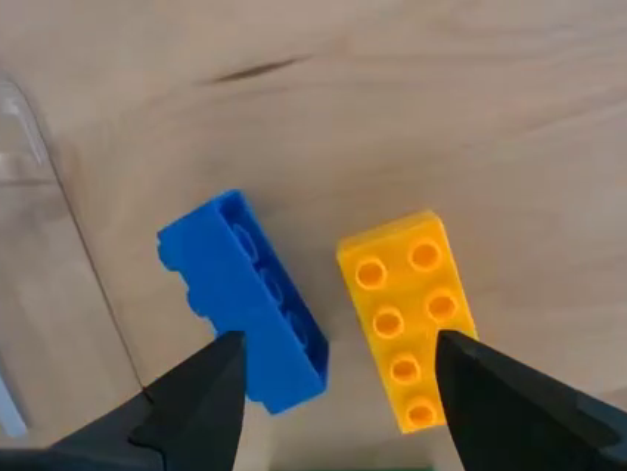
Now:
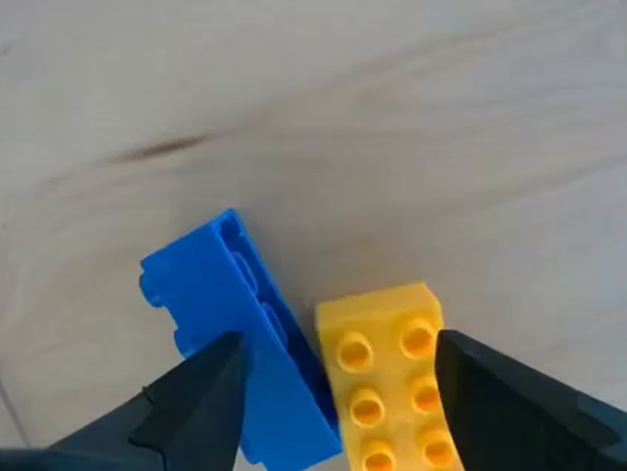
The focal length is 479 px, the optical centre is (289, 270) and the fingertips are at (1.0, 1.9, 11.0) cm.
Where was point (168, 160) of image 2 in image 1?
[249, 85]
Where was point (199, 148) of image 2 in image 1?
[276, 76]
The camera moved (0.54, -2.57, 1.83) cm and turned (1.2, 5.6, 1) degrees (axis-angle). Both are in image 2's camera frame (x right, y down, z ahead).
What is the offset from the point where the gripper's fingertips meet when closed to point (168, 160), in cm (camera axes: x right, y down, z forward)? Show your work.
Same point in image 1: (249, 85)
Lens distortion: small
With the camera's turn undone = (249, 85) rotated by (-1.2, -5.6, -1) degrees = (199, 95)
Disparity in y = 95 - 160 = -65 px
Pixels from centre = 95 - 270 = -175 px
Depth = (focal length * move down - pixels from centre * move ahead) / disparity = (479 * (-2.57) - (-175) * 1.83) / (-65) = (-1231.03 - (-320.25)) / (-65) = -910.78 / (-65) = 14.0 cm
Right of the camera = (x - centre x) * depth / focal length = (168 - 289) * 14.0 / 479 = -3.5 cm
Down from the camera = (y - centre y) * depth / focal length = (160 - 270) * 14.0 / 479 = -3.2 cm
From the fingertips = (right, down, depth) - fingertips = (-3.5, -3.2, 14.0) - (1.0, 1.9, 11.0) = (-4.5, -5.1, 3.0) cm
Would closing now pinch that exact spot? no
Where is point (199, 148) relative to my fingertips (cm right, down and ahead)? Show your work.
Same point in image 1: (276, 76)
Lens distortion: small
With the camera's turn undone = (276, 76) rotated by (-1.2, -5.6, -1) degrees = (226, 87)
Disparity in y = 87 - 148 = -61 px
Pixels from centre = 87 - 270 = -183 px
Depth = (focal length * move down - pixels from centre * move ahead) / disparity = (479 * (-2.57) - (-183) * 1.83) / (-61) = (-1231.03 - (-334.89)) / (-61) = -896.14 / (-61) = 14.7 cm
Right of the camera = (x - centre x) * depth / focal length = (199 - 289) * 14.7 / 479 = -2.8 cm
Down from the camera = (y - centre y) * depth / focal length = (148 - 270) * 14.7 / 479 = -3.7 cm
From the fingertips = (right, down, depth) - fingertips = (-2.8, -3.7, 14.7) - (1.0, 1.9, 11.0) = (-3.8, -5.6, 3.7) cm
Would closing now pinch that exact spot? no
